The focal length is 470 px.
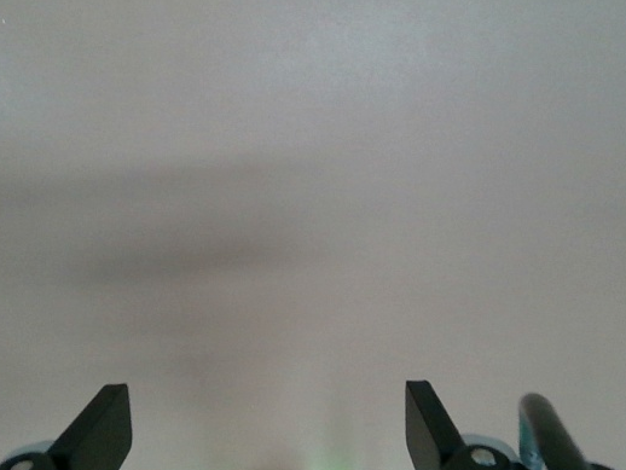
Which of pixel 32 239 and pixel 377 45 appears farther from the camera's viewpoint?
pixel 32 239

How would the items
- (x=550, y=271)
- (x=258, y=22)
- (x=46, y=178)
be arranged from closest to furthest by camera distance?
(x=258, y=22)
(x=46, y=178)
(x=550, y=271)

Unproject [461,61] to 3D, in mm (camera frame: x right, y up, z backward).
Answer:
(176, 207, -553)

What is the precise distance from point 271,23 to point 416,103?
196mm

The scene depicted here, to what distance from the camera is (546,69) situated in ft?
1.84

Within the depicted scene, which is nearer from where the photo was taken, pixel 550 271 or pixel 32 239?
pixel 32 239

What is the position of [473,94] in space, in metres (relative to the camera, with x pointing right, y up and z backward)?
(0.194, 0.170, -0.565)

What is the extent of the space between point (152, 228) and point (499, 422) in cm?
56.5

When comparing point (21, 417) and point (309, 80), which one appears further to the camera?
point (21, 417)

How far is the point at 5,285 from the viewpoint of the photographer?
0.60 m

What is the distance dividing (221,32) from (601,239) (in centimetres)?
55.1

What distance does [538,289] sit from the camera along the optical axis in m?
0.64

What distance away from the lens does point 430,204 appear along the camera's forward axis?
60.1cm

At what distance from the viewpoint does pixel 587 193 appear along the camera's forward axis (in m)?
0.61

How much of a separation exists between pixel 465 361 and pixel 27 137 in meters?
0.65

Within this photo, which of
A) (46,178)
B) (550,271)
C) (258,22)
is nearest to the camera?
(258,22)

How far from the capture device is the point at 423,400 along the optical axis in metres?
0.14

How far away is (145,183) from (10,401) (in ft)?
1.25

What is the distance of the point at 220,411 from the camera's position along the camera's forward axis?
67.3cm

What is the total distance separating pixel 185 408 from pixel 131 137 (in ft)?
1.27

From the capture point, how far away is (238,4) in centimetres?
52.3

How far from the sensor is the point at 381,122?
0.57m

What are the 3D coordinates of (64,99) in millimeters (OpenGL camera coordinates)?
(-297, 162, -542)
